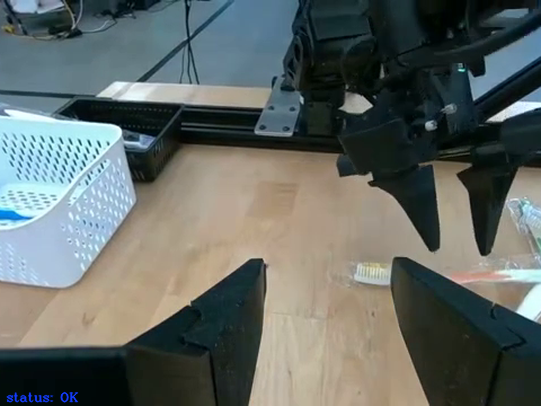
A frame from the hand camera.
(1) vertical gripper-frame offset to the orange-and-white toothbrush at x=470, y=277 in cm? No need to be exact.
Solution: 11cm down.
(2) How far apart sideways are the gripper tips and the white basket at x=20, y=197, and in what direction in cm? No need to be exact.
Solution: 31cm left.
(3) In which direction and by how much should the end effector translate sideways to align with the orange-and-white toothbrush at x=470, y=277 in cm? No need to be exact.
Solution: 14cm right.
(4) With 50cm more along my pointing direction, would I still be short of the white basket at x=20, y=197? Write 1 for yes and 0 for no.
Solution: 0
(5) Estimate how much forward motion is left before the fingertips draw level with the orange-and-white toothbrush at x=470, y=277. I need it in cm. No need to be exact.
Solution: ~18cm.
